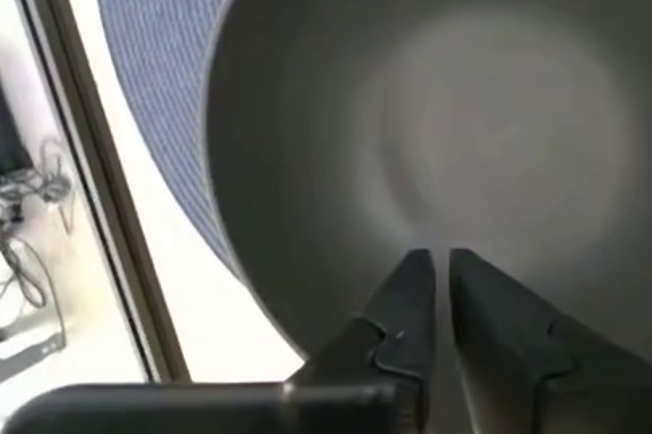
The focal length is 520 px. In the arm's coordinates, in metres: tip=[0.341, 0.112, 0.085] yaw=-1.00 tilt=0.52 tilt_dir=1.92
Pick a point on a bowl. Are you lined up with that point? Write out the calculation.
Bowl: pixel (514, 122)
Going straight down, the gripper lands at: (528, 187)
Error right in the picture ≈ -0.005 m
Error up in the picture ≈ 0.021 m
Picture right, in the arm's axes = (cos(yaw), sin(yaw)) = (cos(-1.00), sin(-1.00)) = (0.540, -0.841)
Picture up, in the arm's axes = (-sin(yaw), cos(yaw)) = (0.841, 0.540)
Move = error right · picture right + error up · picture up = -0.005 · (0.540, -0.841) + 0.021 · (0.841, 0.540) = (0.015, 0.016) m
Target = tip + move = (0.341, 0.112) + (0.015, 0.016) = (0.356, 0.128) m
Length of the move = √(0.015² + 0.016²) = 0.022 m
Lined up (within 0.02 m)? 0.022 ≥ 0.02, so no
